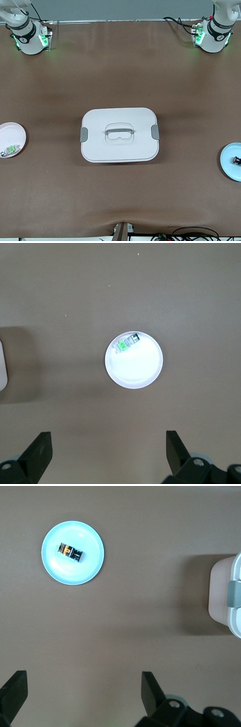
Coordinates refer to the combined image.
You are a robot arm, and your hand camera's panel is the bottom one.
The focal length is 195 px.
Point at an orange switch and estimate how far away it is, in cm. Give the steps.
Position in the image: (70, 551)
Opposite edges: (59, 546), (80, 556)
Apparent size = √((80 − 59)² + (556 − 546)²) = 23 px
Actual size ≈ 6.7 cm
Distance = focal length × actual size / apparent size = 195 × 6.7 / 23 = 56.8 cm
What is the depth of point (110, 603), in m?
0.614
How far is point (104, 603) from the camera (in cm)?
61.4
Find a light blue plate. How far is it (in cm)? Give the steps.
Position in the image: (77, 572)
Opposite edges: (72, 520), (72, 585)
Apparent size = 585 − 520 = 65 px
Actual size ≈ 18.6 cm
Distance = focal length × actual size / apparent size = 195 × 18.6 / 65 = 55.8 cm
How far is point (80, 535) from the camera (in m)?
0.576
